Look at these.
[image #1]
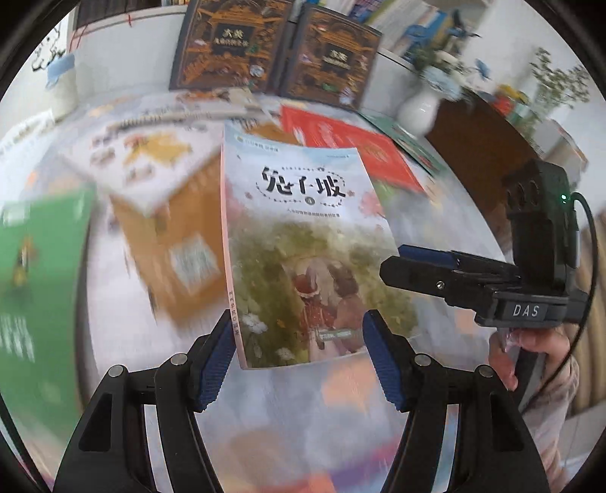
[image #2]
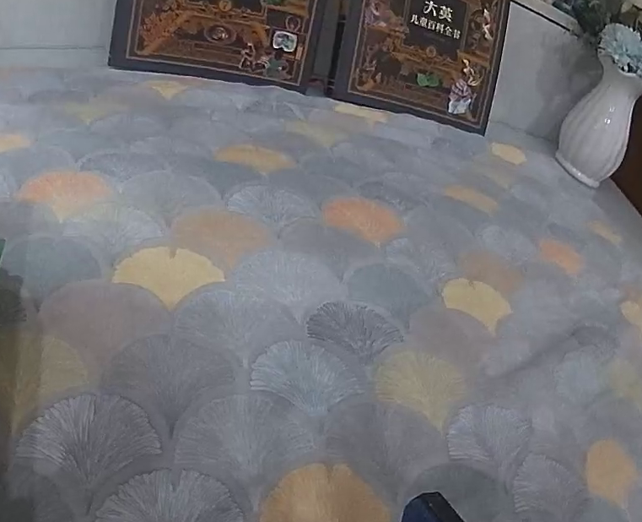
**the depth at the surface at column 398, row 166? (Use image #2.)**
44.4 cm.

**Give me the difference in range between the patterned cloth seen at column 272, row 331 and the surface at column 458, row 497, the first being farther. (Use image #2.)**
3.8 cm.

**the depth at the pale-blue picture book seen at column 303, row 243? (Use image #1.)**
18.0 cm.

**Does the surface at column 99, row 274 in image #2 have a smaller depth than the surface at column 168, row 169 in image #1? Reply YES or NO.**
NO.

